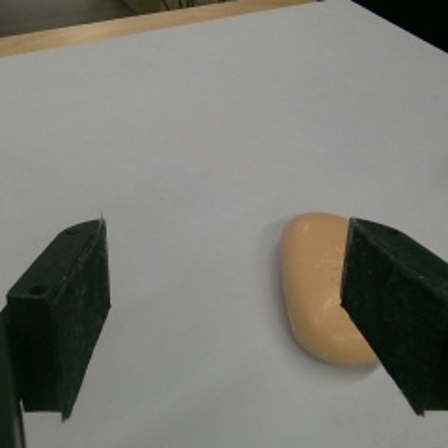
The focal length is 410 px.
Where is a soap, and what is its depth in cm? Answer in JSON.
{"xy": [318, 284], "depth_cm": 20.8}
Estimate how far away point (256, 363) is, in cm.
20.1
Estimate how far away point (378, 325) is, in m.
0.086
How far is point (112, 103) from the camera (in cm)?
32.8
